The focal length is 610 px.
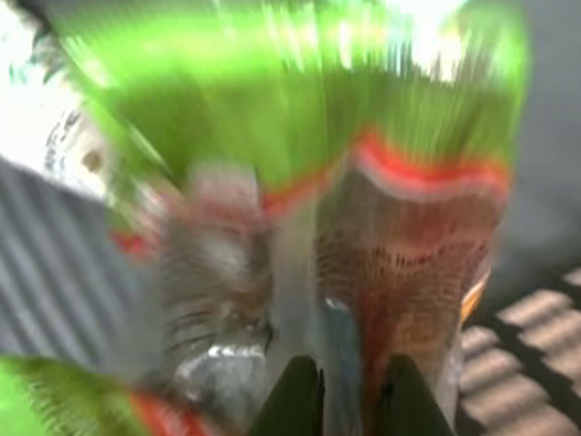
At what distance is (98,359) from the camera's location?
0.298 m

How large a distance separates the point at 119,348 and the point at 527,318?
0.187m

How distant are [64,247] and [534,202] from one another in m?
0.223

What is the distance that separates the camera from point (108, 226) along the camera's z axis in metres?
0.291

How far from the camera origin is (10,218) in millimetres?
289

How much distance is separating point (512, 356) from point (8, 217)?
0.229 meters

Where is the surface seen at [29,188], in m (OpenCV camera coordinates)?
(-0.118, -0.014, 0.287)

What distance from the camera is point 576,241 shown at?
0.944 feet

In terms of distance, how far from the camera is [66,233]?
0.291m

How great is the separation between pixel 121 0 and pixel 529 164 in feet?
0.678

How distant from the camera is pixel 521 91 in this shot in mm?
284

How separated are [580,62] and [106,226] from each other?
23.9 centimetres

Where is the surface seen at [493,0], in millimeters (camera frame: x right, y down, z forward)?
(97, -104, 279)

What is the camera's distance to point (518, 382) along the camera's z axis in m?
0.231

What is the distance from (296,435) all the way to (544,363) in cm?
19.3

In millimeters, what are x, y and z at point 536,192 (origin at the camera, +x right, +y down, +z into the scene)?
(120, -12, 289)

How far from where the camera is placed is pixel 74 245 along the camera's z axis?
0.291m

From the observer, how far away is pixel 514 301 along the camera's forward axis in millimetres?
279
